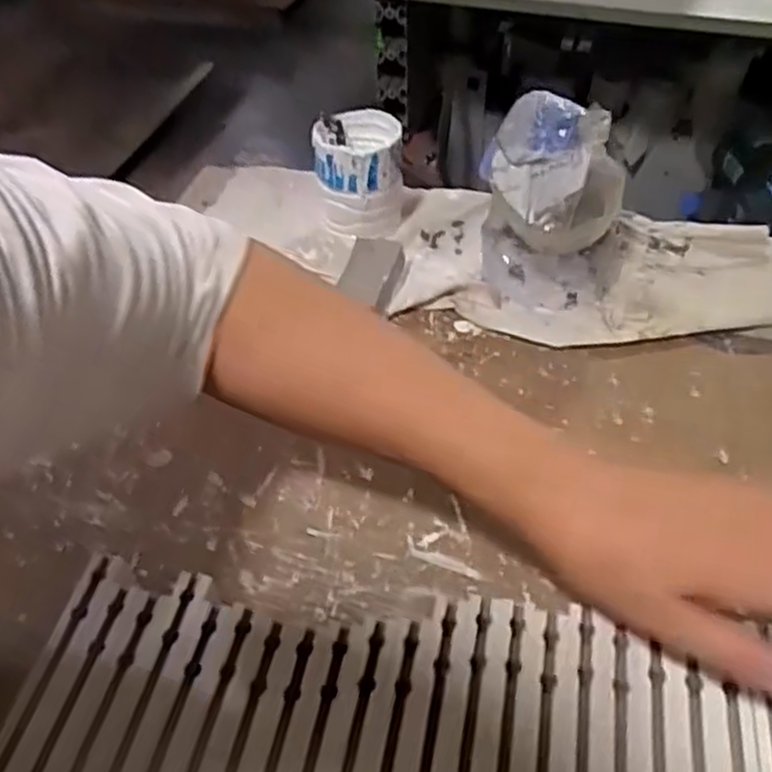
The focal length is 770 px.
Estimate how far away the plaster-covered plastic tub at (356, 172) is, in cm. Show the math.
Opposite edges: (357, 109), (356, 236)
Actual size ~ 9.9 cm
Size in the image = sqrt((357 - 356)**2 + (236 - 109)**2) = 127 px
Depth = focal length * actual size / size in the image = 770 * 9.9 / 127 = 60.0 cm
